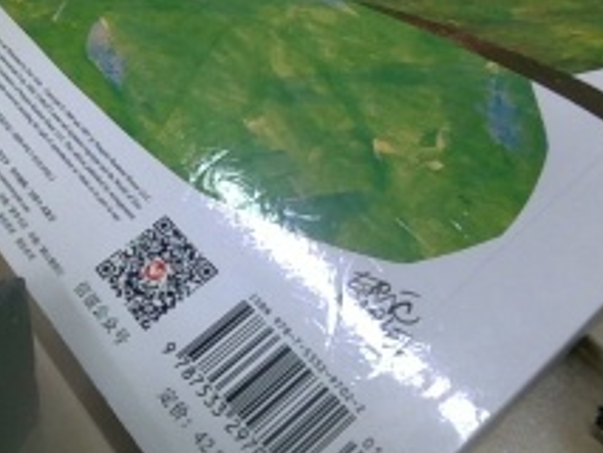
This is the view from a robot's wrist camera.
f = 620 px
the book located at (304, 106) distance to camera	5 inches
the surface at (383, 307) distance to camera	4 inches
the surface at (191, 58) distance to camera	5 inches
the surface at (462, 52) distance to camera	5 inches
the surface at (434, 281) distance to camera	4 inches
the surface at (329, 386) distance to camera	4 inches
